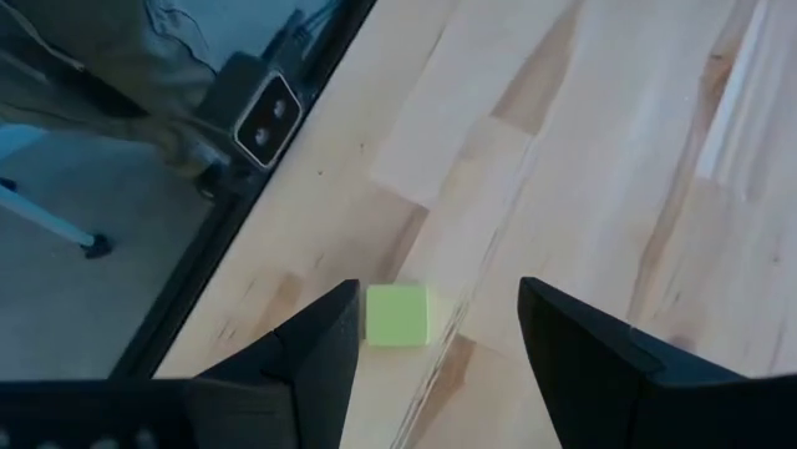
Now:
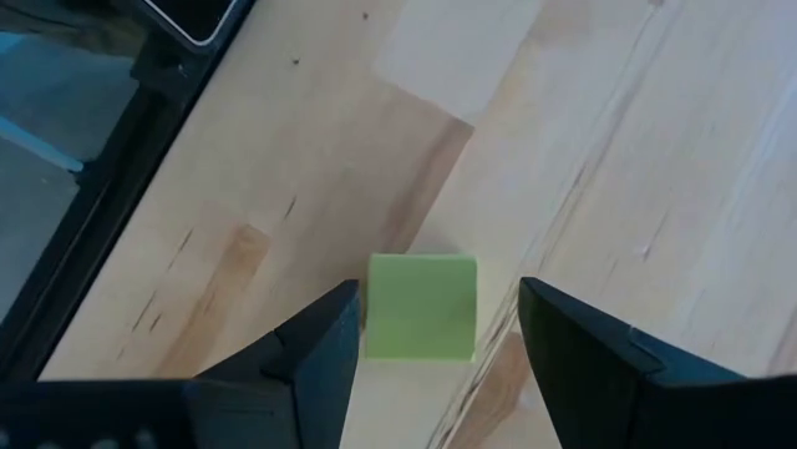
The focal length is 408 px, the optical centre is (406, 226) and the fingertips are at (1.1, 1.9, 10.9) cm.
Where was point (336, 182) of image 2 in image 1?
[345, 245]
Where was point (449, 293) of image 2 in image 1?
[414, 304]
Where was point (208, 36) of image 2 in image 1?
[269, 161]
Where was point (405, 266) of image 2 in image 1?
[389, 290]
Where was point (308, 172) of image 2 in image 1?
[327, 240]
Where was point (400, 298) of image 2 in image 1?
[386, 309]
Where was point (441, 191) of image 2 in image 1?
[411, 249]
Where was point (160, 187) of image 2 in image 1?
[234, 252]
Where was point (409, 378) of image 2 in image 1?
[394, 366]
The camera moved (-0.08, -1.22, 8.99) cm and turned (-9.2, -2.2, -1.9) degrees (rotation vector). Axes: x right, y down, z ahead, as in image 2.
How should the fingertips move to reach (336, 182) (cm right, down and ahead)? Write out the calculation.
In image 1: (345, 245)
Lens distortion: small
Without the rotation = (345, 245) rotated by (9.2, 2.2, 1.9) degrees = (361, 178)
Shift in x = 361 − 336 = 25 px
Pixels from centre = 361 − 406 = -45 px
Depth = (focal length × move right − pixels from centre × move ahead) / shift = (408 × (-0.08) − (-45) × 8.99) / 25 = (-32.64 − (-404.55)) / 25 = 371.91 / 25 = 14.9 cm
Right of the camera = (x − centre x) × depth / focal length = (336 − 406) × 14.9 / 408 = -2.6 cm
Down from the camera = (y − centre y) × depth / focal length = (182 − 226) × 14.9 / 408 = -1.6 cm
From the fingertips = (right, down, depth) − fingertips = (-2.6, -1.6, 14.9) − (1.1, 1.9, 10.9) = (-3.7, -3.5, 4.0) cm
Between the fingers? no
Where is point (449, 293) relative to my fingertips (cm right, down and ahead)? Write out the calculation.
In image 1: (414, 304)
Lens distortion: small
Without the rotation = (414, 304) rotated by (9.2, 2.2, 1.9) degrees = (428, 238)
Shift in y = 238 − 293 = -55 px
Pixels from centre = 238 − 226 = 12 px
Depth = (focal length × move down − pixels from centre × move ahead) / shift = (408 × (-1.22) − 12 × 8.99) / (-55) = (-497.76 − 107.88) / (-55) = -605.64 / (-55) = 11.0 cm
Right of the camera = (x − centre x) × depth / focal length = (449 − 406) × 11.0 / 408 = 1.2 cm
Down from the camera = (y − centre y) × depth / focal length = (293 − 226) × 11.0 / 408 = 1.8 cm
From the fingertips = (right, down, depth) − fingertips = (1.2, 1.8, 11.0) − (1.1, 1.9, 10.9) = (0.1, -0.1, 0.1) cm
Between the fingers? yes
